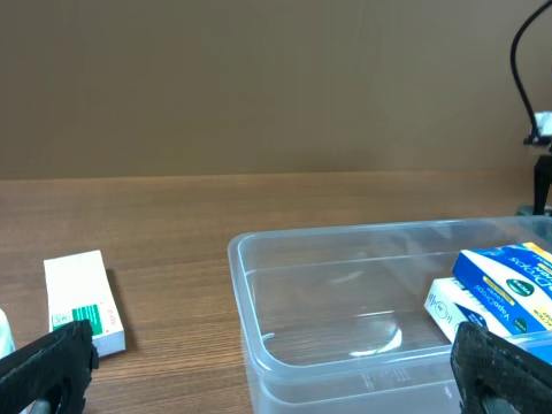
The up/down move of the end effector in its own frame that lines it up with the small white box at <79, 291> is 0.133 meters down.
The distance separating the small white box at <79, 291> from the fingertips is 0.282 meters.
